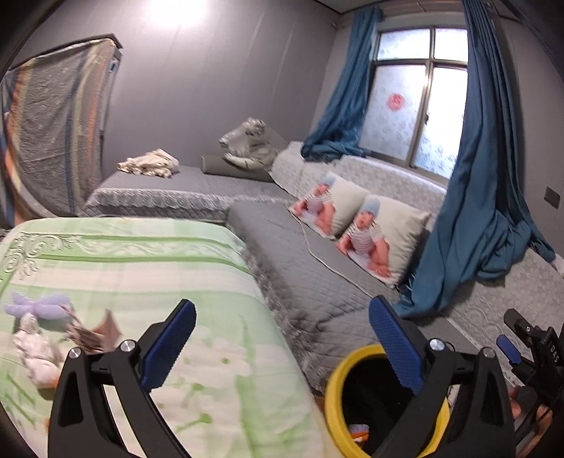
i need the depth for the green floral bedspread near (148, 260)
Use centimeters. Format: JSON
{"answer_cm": 39.1}
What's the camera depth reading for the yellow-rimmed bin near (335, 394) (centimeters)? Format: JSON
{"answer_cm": 25.1}
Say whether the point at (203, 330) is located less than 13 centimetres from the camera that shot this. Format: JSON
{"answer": false}
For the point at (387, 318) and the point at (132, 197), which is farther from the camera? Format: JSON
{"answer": "point at (132, 197)"}
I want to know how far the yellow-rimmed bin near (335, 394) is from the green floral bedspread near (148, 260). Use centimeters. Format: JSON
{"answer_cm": 42.5}
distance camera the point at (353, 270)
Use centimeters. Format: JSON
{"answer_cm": 89.8}
